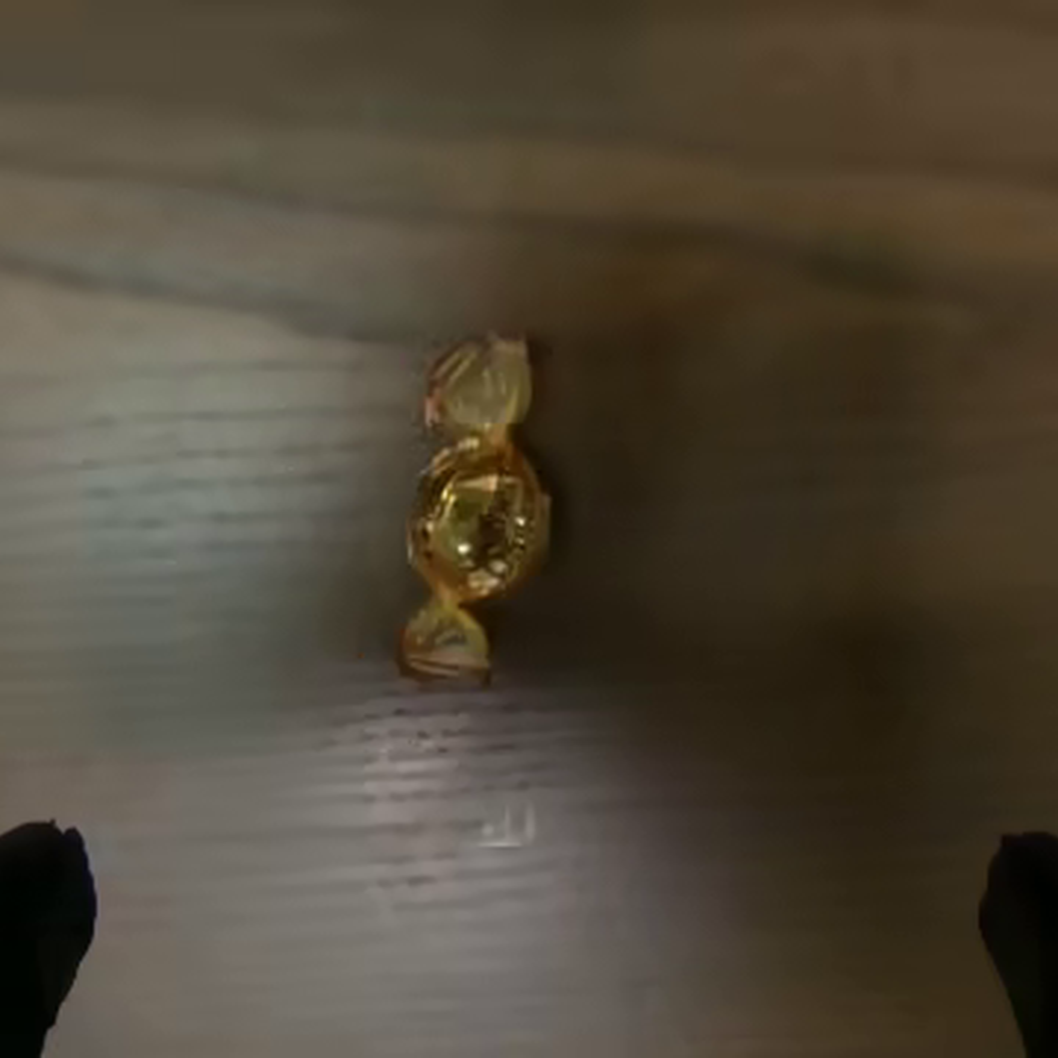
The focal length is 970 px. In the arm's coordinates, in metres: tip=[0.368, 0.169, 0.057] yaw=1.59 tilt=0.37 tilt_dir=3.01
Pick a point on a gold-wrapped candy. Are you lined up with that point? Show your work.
Gold-wrapped candy: pixel (474, 527)
Where the gripper would land: (530, 657)
Error right in the image ≈ -0.010 m
Error up in the image ≈ 0.024 m
Image right, in the arm's axes = (cos(yaw), sin(yaw)) = (cos(1.59), sin(1.59)) = (-0.019, 1.000)
Image up, in the arm's axes = (-sin(yaw), cos(yaw)) = (-1.000, -0.019)
Move = error right · image right + error up · image up = -0.010 · (-0.019, 1.000) + 0.024 · (-1.000, -0.019) = (-0.024, -0.010) m
Goal = tip + move = (0.368, 0.169) + (-0.024, -0.010) = (0.344, 0.159) m
Distance to move = √((-0.024)² + (-0.010)²) = 0.026 m
Lined up (within 0.02 m)? 0.026 ≥ 0.02, so no
